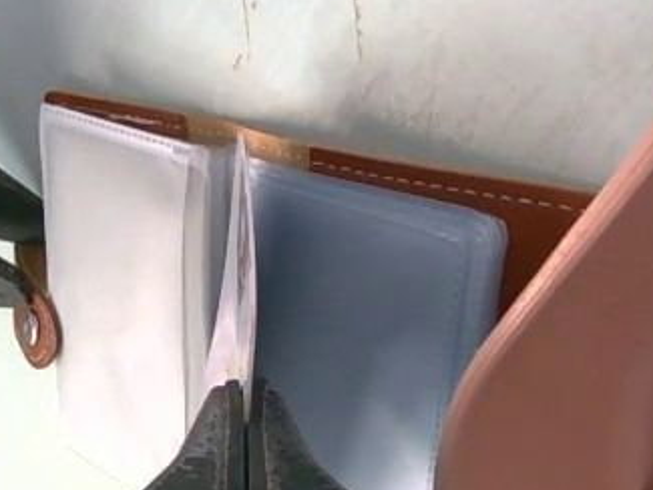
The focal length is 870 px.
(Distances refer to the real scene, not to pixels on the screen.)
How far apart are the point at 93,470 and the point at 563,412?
0.596 ft

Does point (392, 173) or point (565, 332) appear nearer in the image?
point (565, 332)

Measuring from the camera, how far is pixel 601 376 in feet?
0.359

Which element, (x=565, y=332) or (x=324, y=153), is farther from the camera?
(x=324, y=153)

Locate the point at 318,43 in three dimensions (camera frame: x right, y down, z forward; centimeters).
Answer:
(-0.2, -3.6, 16.1)

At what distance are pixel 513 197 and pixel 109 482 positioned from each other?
16.7 centimetres

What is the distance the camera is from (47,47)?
8.94 inches

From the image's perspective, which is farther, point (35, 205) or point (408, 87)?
point (35, 205)

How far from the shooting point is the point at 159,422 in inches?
7.92

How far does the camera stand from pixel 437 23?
5.61 inches

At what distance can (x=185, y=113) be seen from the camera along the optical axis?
191 millimetres

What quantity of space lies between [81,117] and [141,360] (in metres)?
0.058

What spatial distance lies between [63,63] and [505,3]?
13.1 cm

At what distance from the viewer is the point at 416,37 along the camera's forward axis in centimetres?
14.6

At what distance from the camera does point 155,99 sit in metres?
0.198

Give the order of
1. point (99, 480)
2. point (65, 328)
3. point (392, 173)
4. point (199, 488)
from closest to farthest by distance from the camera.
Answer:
1. point (199, 488)
2. point (392, 173)
3. point (65, 328)
4. point (99, 480)

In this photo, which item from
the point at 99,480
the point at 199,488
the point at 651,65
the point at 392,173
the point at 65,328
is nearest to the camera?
the point at 199,488

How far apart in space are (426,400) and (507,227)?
31mm

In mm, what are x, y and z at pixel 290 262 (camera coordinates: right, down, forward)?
(-7, 3, 156)

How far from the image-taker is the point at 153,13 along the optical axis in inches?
7.60

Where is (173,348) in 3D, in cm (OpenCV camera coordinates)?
(-3.4, 2.3, 18.9)

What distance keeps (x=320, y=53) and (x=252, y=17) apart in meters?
0.020

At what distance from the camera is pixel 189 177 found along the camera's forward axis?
6.86 inches
